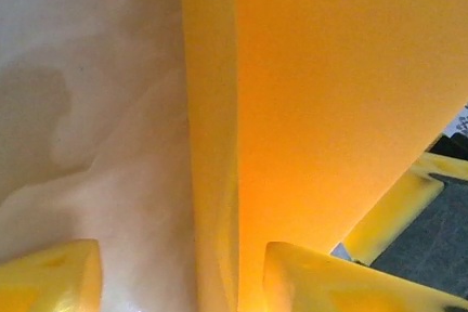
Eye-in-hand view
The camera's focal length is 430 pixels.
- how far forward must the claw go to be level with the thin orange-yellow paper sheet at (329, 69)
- 17 mm
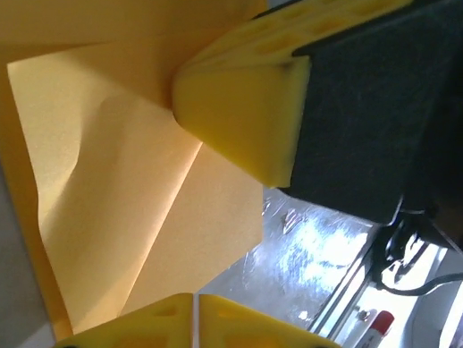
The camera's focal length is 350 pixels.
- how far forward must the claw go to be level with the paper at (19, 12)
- 11 mm
